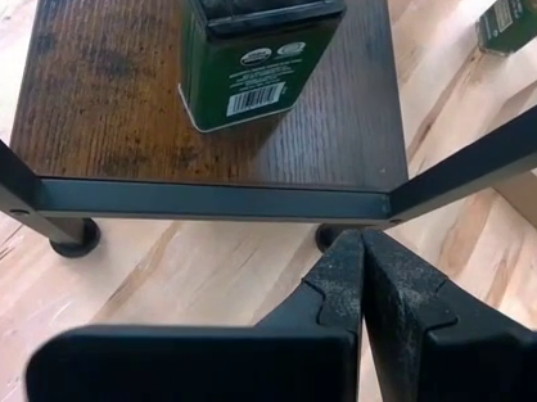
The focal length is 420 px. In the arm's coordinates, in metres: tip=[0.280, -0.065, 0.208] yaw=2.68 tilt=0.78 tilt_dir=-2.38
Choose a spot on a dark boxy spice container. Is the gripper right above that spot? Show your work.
Dark boxy spice container: at (265, 8)
Spot straight below the gripper: (238, 303)
Error right in the image ≈ -0.024 m, ignoring height (the point only appears right of the landing spot because of the viewpoint)
Error up in the image ≈ 0.092 m
Image right, in the arm's axes = (cos(yaw), sin(yaw)) = (cos(2.68), sin(2.68)) = (-0.895, 0.445)
Image up, in the arm's axes = (-sin(yaw), cos(yaw)) = (-0.445, -0.895)
Move = error right · image right + error up · image up = -0.024 · (-0.895, 0.445) + 0.092 · (-0.445, -0.895) = (-0.019, -0.093) m
Target = tip + move = (0.280, -0.065) + (-0.019, -0.093) = (0.261, -0.158) m
Length of the move = √((-0.019)² + (-0.093)²) = 0.095 m
Lined up (within 0.02 m)? 0.095 ≥ 0.02, so no
